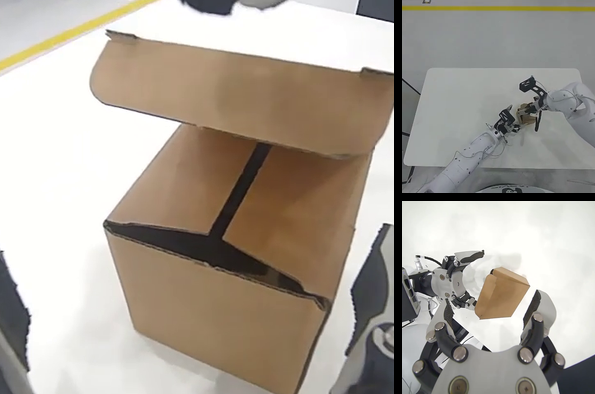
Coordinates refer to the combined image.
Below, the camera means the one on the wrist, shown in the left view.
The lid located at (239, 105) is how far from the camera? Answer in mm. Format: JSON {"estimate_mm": 109}
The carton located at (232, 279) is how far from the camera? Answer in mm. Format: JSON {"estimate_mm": 125}
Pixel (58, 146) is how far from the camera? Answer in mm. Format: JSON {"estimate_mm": 311}
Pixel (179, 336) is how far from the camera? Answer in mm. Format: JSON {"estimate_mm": 173}
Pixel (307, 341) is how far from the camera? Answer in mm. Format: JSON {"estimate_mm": 132}
